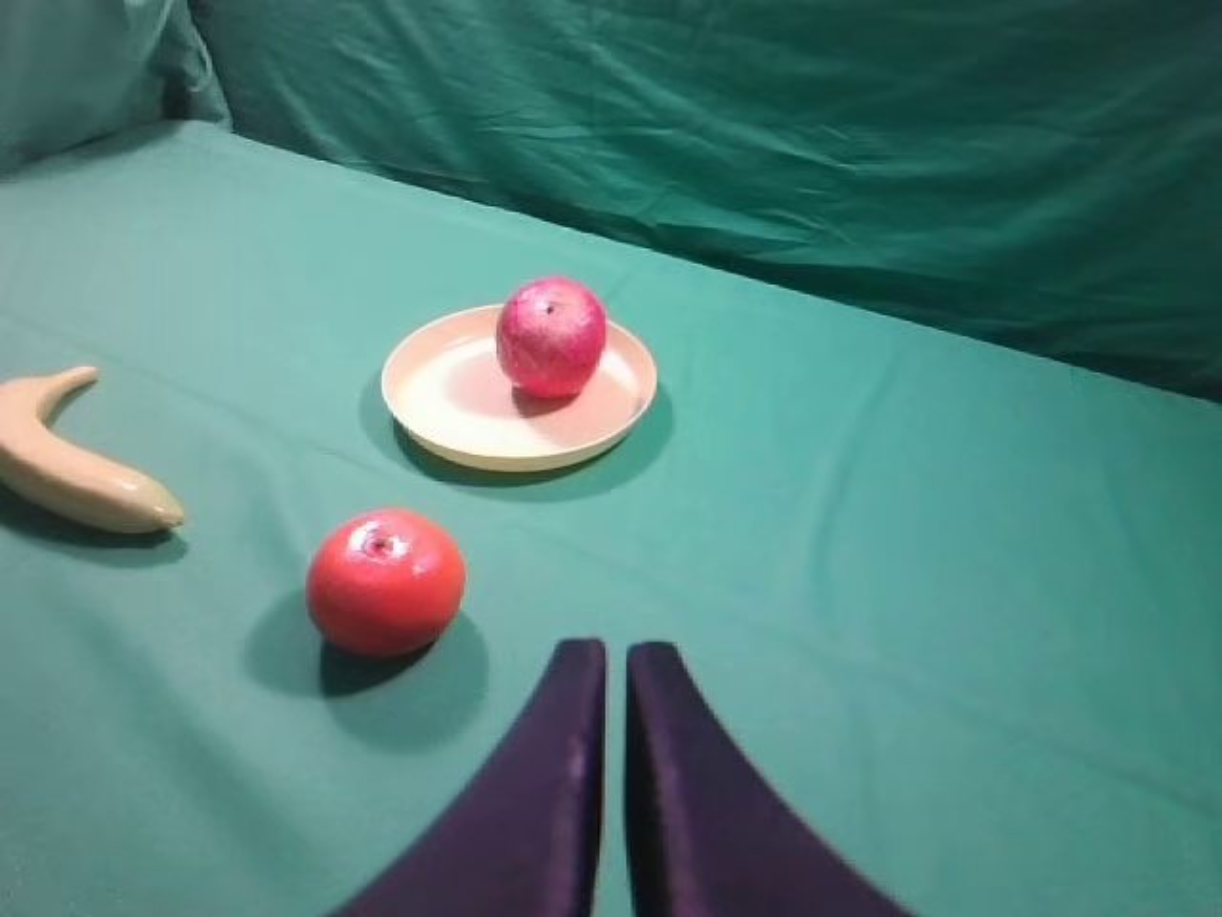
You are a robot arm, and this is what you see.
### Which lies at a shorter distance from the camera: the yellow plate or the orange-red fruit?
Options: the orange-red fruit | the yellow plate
the orange-red fruit

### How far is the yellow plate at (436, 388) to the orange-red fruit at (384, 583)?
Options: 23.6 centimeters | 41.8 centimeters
23.6 centimeters

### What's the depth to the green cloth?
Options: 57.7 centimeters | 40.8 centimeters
57.7 centimeters

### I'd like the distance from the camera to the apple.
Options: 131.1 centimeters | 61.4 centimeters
61.4 centimeters

